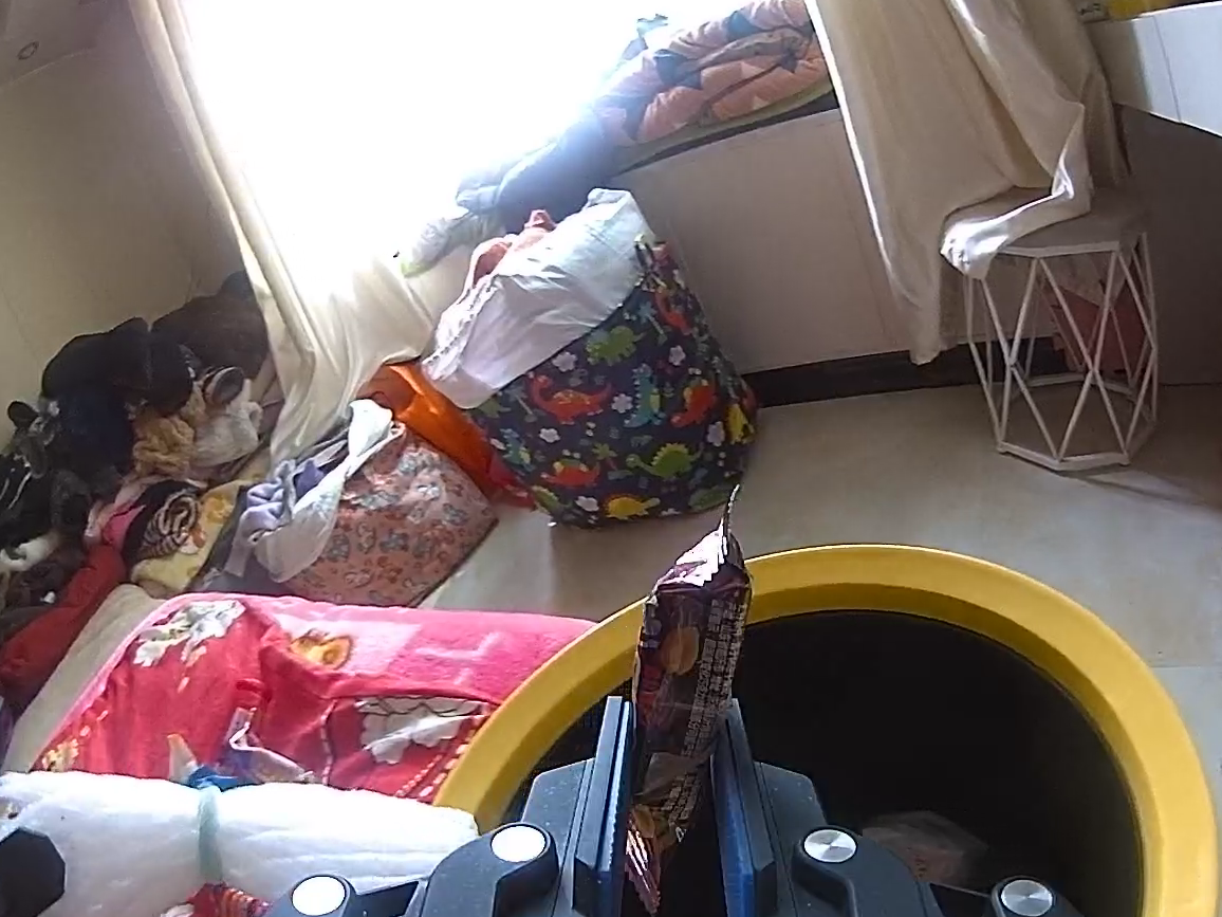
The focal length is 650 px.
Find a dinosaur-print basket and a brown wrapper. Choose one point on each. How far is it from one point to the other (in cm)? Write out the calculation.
Dinosaur-print basket: pixel (632, 420), depth ~ 115.8 cm
Brown wrapper: pixel (697, 606), depth ~ 10.3 cm
Difference across the image ~ 26.8 cm
Depth difference = 115.8 - 10.3 = 105.5 cm
Straight-line distance = sqrt(difference across the image**2 + depth difference**2) = sqrt(26.8**2 + 105.5**2) = 108.9 cm
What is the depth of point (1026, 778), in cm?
22.9
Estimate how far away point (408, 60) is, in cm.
137.6
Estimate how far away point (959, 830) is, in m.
0.28
